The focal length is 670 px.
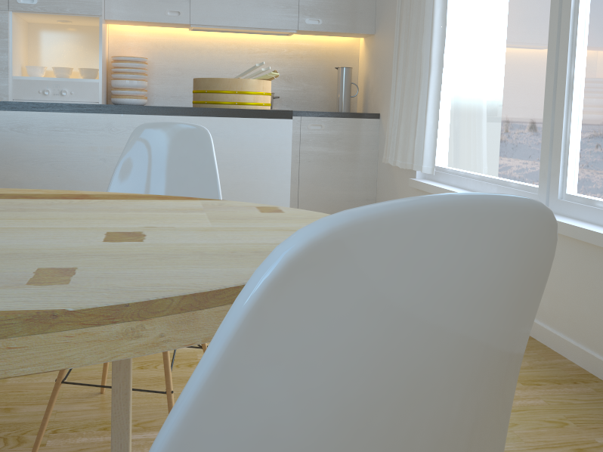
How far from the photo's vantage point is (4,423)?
2.01 metres

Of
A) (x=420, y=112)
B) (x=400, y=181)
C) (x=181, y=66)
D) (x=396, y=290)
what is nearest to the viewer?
(x=396, y=290)

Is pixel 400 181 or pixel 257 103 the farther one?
pixel 400 181

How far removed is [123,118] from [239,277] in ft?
6.97

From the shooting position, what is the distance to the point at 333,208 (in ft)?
16.3

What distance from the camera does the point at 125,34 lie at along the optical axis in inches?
197

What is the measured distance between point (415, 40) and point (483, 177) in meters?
1.00

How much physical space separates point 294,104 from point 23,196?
3.96 m

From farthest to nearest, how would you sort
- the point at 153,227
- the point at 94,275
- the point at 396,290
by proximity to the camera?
the point at 153,227 > the point at 94,275 > the point at 396,290

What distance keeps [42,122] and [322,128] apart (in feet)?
8.04

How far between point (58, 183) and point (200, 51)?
8.60ft

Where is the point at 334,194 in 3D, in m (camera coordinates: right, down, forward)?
(0.24, -0.23, 4.97)

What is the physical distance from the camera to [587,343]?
8.63 ft

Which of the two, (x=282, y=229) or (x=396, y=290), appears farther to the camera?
(x=282, y=229)

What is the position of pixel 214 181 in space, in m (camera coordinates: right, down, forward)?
(-0.27, -0.14, 2.08)

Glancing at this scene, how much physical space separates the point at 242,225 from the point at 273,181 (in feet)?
5.74

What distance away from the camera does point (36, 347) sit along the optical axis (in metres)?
0.72

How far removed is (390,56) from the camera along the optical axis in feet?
15.4

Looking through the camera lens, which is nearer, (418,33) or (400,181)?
(418,33)

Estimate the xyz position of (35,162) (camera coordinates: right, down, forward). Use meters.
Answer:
(-1.12, -0.27, 2.78)

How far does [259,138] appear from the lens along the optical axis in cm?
297

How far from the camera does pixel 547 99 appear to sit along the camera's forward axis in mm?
2937

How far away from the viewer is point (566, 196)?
286cm
